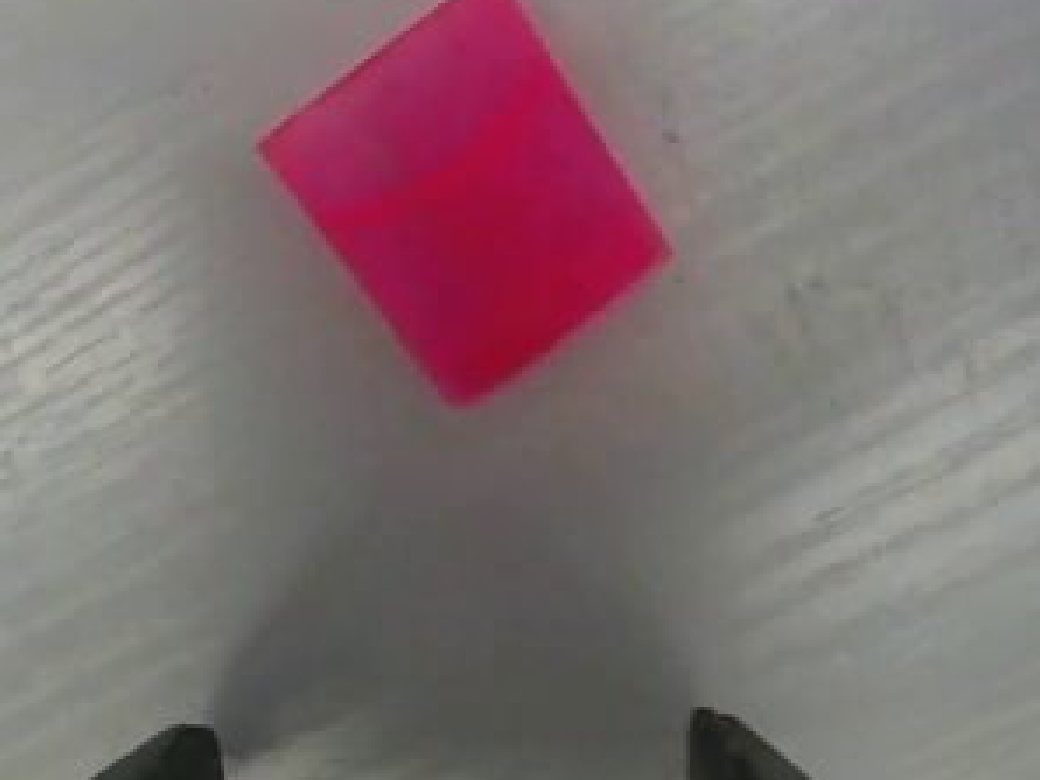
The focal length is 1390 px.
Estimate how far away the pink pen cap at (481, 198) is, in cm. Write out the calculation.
Physical span ≈ 3.1 cm
Endpoints: (374, 56), (580, 330)
Apparent span = √((580 - 374)² + (330 - 56)²) = 343 px
Depth = focal length × physical span / apparent span = 1390 × 3.1 / 343 = 12.6 cm
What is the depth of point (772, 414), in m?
0.15
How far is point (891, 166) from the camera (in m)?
0.14
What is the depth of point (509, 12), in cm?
12.2
